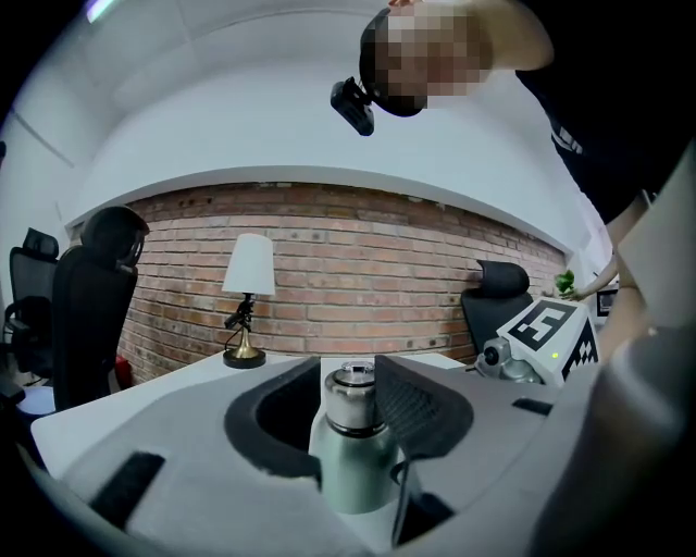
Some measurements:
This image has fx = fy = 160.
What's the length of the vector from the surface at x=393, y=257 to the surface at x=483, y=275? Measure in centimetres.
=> around 39 centimetres
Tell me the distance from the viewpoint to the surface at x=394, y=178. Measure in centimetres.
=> around 55 centimetres
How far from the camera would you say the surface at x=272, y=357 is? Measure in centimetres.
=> around 47 centimetres
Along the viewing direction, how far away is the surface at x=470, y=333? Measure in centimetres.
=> around 52 centimetres
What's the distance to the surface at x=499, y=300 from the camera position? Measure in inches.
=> around 22 inches
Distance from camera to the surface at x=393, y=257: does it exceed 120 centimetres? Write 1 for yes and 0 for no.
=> 0
